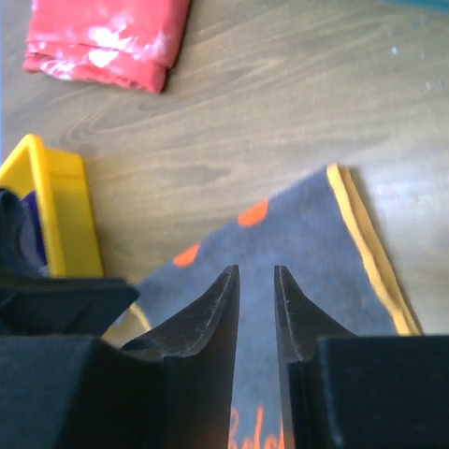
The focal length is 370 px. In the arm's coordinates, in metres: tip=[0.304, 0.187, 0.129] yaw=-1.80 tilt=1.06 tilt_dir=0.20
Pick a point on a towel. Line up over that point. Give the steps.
Towel: at (122, 42)
Going straight down, the gripper lands at: (360, 262)
Error right in the image ≈ -0.206 m
Error up in the image ≈ 0.198 m
Image right, in the arm's axes = (cos(yaw), sin(yaw)) = (cos(-1.80), sin(-1.80)) = (-0.227, -0.974)
Image up, in the arm's axes = (-sin(yaw), cos(yaw)) = (0.974, -0.227)
Move = error right × image right + error up × image up = -0.206 × (-0.227, -0.974) + 0.198 × (0.974, -0.227) = (0.240, 0.156) m
Target = tip + move = (0.304, 0.187) + (0.240, 0.156) = (0.544, 0.343) m
Distance to move = √(0.240² + 0.156²) = 0.286 m
Already lined up (within 0.02 m)? 0.286 ≥ 0.02, so no
